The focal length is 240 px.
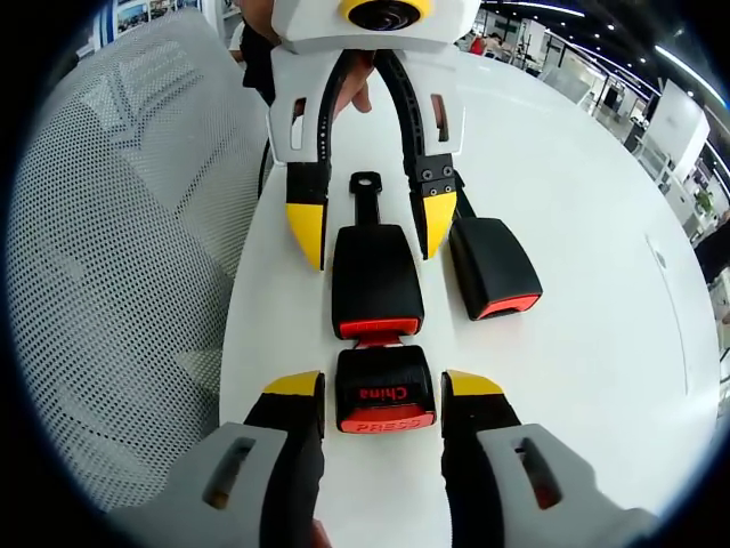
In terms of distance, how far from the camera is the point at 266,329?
14.4cm

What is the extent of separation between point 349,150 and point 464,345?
0.747 ft

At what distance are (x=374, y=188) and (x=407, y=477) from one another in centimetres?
21.4

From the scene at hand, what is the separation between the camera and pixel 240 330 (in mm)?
142

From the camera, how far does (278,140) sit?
102mm

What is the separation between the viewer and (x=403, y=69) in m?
0.09

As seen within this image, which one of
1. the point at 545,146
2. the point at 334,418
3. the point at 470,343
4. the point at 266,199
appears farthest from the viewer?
the point at 545,146

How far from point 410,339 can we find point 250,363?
0.10 m

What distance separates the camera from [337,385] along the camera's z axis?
0.11 meters

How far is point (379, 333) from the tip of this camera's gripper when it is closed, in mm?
29

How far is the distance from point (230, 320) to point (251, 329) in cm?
1.9

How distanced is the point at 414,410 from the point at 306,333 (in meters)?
0.08

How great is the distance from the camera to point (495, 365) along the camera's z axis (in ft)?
0.45

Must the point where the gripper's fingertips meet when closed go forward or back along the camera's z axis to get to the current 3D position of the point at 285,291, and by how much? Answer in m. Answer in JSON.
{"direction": "forward", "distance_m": 0.033}

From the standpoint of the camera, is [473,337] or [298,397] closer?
[298,397]

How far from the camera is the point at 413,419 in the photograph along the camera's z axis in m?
0.10

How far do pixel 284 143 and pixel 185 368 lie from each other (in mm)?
160

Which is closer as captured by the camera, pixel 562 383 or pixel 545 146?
pixel 562 383

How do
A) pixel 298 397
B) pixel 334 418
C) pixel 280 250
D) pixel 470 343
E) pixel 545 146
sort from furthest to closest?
1. pixel 545 146
2. pixel 280 250
3. pixel 470 343
4. pixel 334 418
5. pixel 298 397

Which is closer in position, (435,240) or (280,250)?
(435,240)

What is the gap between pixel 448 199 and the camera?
0.13 metres

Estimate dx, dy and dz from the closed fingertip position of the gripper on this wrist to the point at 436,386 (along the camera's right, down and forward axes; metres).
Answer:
(0.033, 0.005, 0.004)

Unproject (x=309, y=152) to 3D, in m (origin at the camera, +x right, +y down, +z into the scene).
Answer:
(-0.031, -0.060, 0.106)

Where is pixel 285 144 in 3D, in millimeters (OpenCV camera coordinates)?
(-44, -64, 103)

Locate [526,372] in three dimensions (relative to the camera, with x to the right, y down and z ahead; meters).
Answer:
(0.105, 0.068, 0.132)

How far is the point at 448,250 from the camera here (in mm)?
178

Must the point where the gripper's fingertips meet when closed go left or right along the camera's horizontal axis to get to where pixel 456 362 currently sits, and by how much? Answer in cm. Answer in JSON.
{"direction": "right", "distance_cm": 4.8}
